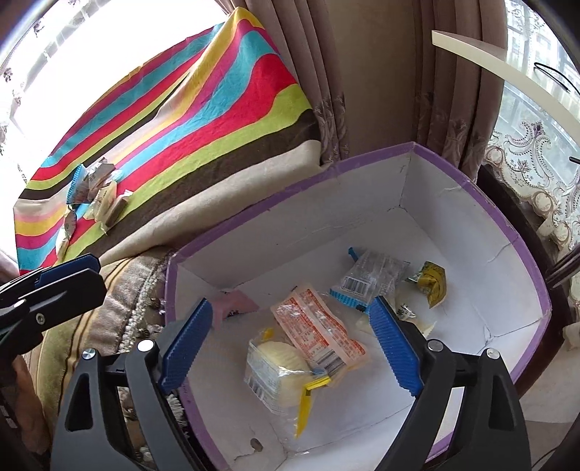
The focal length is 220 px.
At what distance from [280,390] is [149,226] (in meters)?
0.201

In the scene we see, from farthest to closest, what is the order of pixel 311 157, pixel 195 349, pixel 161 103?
pixel 161 103 → pixel 311 157 → pixel 195 349

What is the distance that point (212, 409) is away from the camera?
147mm

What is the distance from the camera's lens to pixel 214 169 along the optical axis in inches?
8.46

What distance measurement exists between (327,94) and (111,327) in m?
0.656

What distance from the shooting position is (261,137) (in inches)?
8.79

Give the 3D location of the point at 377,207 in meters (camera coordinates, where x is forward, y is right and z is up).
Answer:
(0.285, 0.118, 0.046)

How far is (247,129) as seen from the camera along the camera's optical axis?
0.241 metres

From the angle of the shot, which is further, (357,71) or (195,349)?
(357,71)

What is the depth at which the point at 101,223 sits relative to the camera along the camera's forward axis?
0.726ft

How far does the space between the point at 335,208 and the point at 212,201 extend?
14.1cm

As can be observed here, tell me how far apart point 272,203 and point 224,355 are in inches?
6.91

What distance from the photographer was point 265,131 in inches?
9.00

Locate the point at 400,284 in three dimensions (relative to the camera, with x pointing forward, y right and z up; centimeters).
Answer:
(24.4, 13.2, -5.3)

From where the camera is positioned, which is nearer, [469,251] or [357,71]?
[469,251]

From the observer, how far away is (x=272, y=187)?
0.191m

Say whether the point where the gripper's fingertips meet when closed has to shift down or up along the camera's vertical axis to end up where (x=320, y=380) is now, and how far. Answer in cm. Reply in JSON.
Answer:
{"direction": "down", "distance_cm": 8.6}

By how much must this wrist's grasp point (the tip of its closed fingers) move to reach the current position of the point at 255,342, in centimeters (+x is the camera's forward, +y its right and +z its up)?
(7.5, -3.7, -6.4)

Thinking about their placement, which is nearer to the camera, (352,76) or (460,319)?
(460,319)

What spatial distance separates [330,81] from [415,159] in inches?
17.04

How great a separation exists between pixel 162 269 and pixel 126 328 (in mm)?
77

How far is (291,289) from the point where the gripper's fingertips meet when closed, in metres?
0.151

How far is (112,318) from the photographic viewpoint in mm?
129

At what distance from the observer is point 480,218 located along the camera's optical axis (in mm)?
165

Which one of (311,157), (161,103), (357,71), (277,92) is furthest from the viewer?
(357,71)

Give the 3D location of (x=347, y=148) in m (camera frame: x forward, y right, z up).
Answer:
(0.695, 0.191, 0.315)

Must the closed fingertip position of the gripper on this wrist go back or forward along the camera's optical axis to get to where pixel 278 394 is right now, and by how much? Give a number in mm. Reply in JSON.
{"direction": "forward", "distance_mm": 29}
